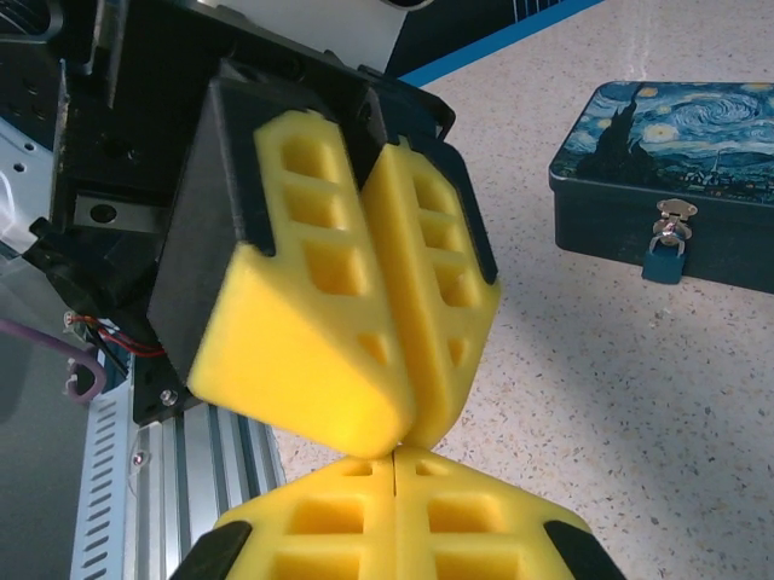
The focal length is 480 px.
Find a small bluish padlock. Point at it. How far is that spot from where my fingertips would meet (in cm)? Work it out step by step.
Where the fingertips would meet: pixel (395, 470), depth ~ 9.3 cm
Small bluish padlock: pixel (665, 256), depth ~ 32.2 cm
Ahead = object depth - fingertip depth = 32.2 - 9.3 = 22.9 cm
Right of the fingertips ~ 18.8 cm
Down from the fingertips ~ -6.1 cm
Distance = sqrt(ahead**2 + right**2 + down**2) = sqrt(22.9**2 + 18.8**2 + (-6.1)**2) = 30.2 cm
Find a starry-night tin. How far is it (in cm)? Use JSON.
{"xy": [662, 169], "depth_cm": 30.7}
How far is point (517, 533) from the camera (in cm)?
6.1
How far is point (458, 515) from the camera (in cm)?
7.3
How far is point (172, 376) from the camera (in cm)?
40.2
